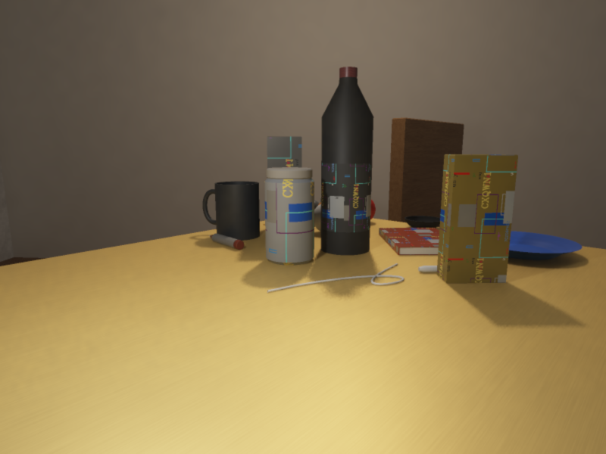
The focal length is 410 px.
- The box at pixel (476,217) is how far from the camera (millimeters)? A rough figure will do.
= 543
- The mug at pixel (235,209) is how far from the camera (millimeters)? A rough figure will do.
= 804
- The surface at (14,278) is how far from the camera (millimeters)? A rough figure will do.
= 579
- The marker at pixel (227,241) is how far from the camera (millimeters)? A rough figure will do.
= 757
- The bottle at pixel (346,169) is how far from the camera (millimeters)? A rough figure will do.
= 678
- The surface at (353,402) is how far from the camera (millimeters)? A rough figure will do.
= 298
